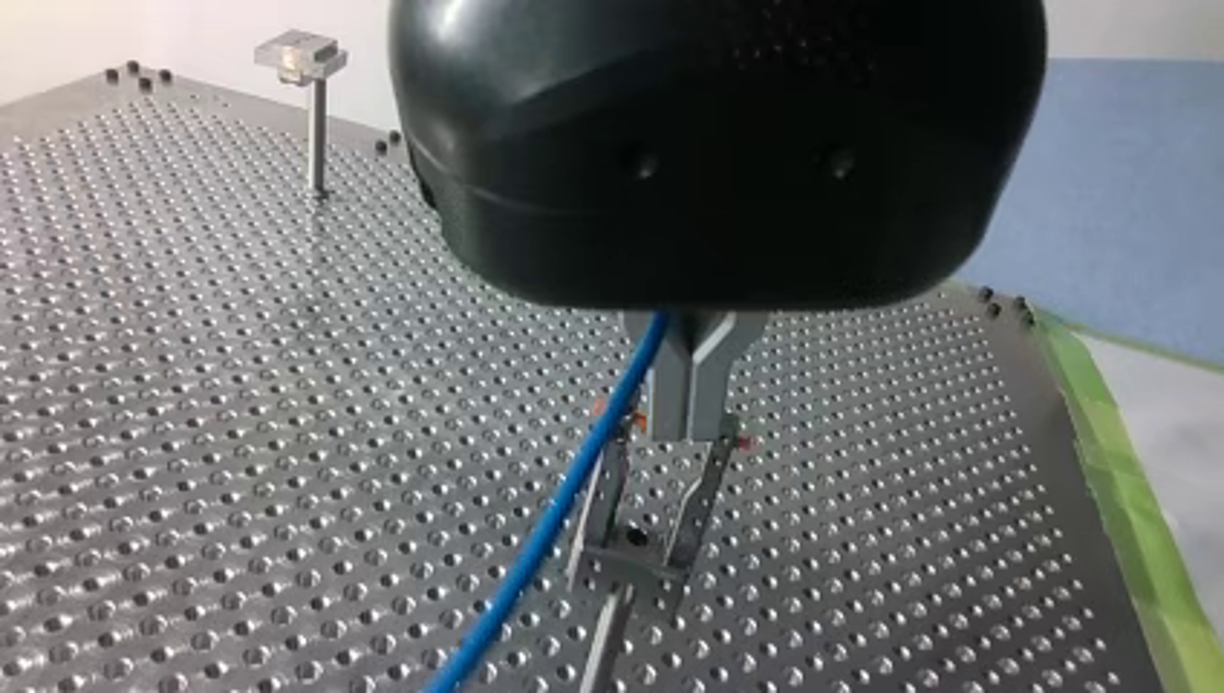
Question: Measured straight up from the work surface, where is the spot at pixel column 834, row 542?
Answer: ~0.0 centimetres

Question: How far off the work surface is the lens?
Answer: ~28.2 centimetres

